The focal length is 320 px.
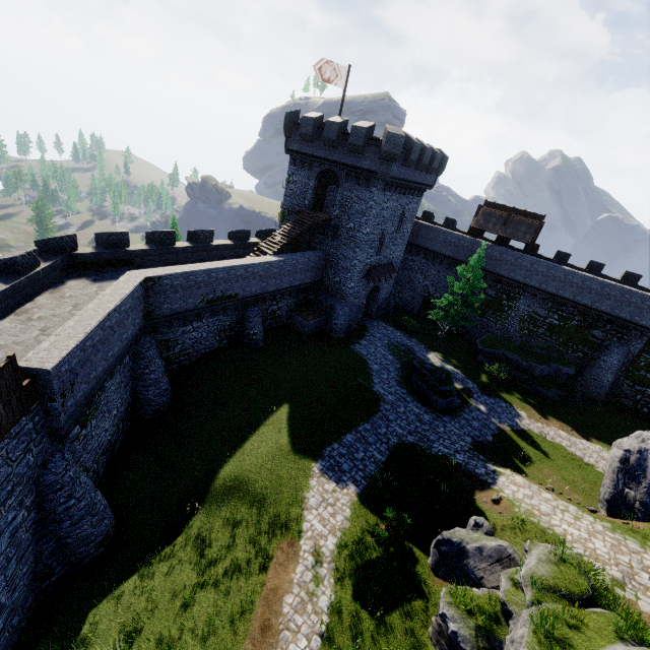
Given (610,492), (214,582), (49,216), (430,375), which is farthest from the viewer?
(49,216)

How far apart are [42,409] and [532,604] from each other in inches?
658

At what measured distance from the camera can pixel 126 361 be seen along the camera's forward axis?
689 inches

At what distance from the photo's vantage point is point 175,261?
22500 mm

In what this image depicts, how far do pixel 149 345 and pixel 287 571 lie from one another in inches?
531

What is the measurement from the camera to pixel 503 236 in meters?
33.1

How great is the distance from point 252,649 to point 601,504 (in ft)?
55.3

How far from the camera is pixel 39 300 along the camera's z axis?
48.8 feet

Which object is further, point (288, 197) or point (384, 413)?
point (288, 197)

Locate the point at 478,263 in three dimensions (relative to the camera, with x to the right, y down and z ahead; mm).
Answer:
(13567, -5418, 28656)

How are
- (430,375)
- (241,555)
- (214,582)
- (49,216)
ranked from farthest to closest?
(49,216), (430,375), (241,555), (214,582)

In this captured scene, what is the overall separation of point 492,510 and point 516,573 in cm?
390

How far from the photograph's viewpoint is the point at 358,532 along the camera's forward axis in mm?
14398

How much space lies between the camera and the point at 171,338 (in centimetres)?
2077

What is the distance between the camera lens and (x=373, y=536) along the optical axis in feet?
47.2

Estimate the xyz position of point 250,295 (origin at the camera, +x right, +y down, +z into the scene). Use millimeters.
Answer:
(-5509, -2211, 23984)

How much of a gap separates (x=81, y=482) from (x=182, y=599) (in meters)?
5.84

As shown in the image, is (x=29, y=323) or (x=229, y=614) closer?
(x=229, y=614)

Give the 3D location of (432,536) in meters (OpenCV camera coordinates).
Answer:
(4.89, 9.67, 14.84)

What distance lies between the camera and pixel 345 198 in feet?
90.1

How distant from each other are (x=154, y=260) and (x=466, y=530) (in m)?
22.7

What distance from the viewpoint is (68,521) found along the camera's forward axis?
12000mm

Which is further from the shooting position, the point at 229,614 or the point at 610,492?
the point at 610,492
